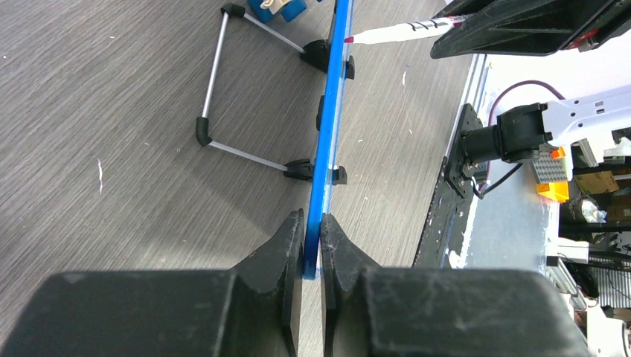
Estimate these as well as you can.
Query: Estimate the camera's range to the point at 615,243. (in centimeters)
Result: 307.6 cm
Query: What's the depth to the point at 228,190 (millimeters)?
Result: 301 mm
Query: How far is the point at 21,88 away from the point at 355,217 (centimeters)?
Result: 33.1 cm
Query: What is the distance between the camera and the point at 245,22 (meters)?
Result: 0.340 m
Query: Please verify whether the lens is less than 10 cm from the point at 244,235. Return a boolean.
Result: False
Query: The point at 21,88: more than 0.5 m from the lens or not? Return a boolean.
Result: False
